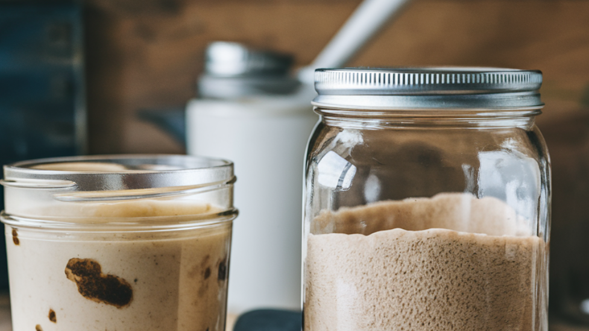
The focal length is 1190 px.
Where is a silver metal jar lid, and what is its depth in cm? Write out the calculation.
Location: (429, 89)
Endpoints: (316, 87), (540, 87)
Size in the image = 540 - 316 = 224 px
Actual size ≈ 8.4 cm
Distance from the camera = focal length × actual size / size in the image = 1190 × 8.4 / 224 = 44.6 cm
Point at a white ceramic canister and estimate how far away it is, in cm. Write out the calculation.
Location: (263, 166)
Endpoints: (239, 44), (274, 307)
Size in the image = √((274 - 239)² + (307 - 44)²) = 265 px
Actual size ≈ 13.1 cm
Distance from the camera = focal length × actual size / size in the image = 1190 × 13.1 / 265 = 58.8 cm
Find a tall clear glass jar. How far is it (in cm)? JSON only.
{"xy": [426, 256], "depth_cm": 45.0}
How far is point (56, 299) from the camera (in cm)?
46.3
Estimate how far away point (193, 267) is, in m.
0.471
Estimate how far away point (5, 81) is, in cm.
69.5
